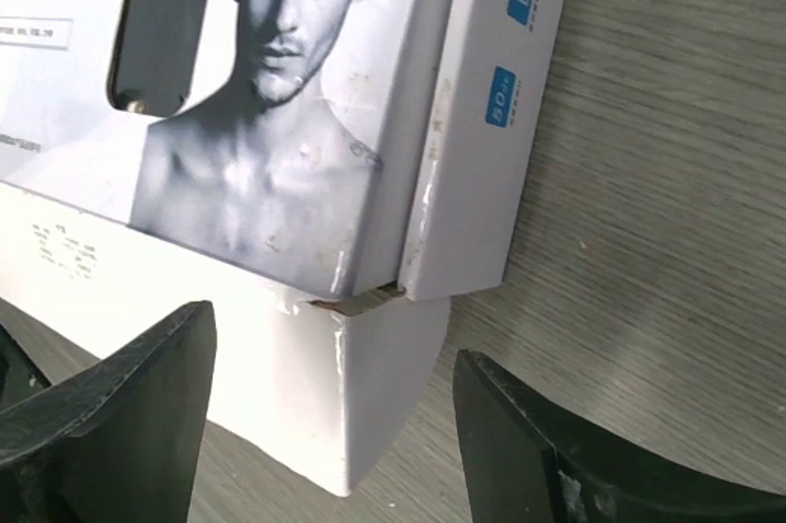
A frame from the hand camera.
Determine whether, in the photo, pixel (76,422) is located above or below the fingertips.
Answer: below
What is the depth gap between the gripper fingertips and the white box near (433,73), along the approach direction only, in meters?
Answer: about 0.061 m
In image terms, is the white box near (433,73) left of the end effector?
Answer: no
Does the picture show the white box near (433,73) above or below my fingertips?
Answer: above
